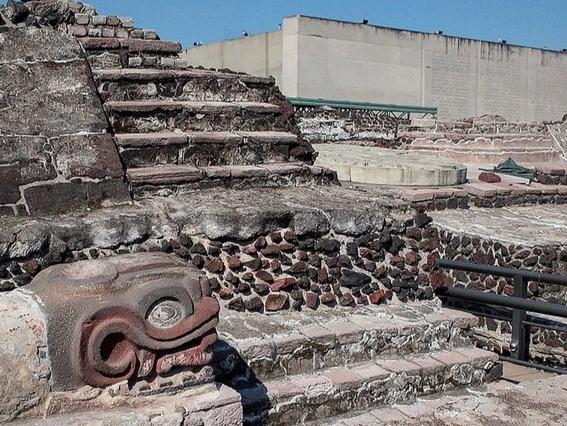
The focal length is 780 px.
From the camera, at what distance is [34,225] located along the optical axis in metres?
3.93

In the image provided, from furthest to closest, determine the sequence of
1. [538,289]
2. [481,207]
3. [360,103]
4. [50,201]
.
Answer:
[360,103] > [481,207] > [538,289] > [50,201]

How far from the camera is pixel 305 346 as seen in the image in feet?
13.7

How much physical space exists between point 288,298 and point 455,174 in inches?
279

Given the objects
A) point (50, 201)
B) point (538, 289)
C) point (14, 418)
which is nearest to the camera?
point (14, 418)

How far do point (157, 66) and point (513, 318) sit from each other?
3648mm

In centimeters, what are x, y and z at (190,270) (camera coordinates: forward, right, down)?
(293, -35, 21)

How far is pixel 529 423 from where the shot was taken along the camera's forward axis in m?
2.63

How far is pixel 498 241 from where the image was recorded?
8253mm

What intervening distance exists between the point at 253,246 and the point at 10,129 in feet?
5.43

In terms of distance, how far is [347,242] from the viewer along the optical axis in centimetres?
487

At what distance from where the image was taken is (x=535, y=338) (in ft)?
24.4

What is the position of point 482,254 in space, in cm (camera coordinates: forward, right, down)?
(817, 208, 43)

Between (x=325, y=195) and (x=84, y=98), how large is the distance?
1742mm

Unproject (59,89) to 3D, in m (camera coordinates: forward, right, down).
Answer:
(5.18, -1.48, -0.81)

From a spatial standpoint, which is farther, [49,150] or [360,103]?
[360,103]

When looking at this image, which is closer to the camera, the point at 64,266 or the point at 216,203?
the point at 64,266

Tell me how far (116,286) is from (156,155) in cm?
292

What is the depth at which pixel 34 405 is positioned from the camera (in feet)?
8.35

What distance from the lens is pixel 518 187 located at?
11.5m

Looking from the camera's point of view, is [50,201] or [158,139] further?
[158,139]

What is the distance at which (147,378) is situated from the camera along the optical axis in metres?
2.77

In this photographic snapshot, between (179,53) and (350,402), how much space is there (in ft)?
14.0
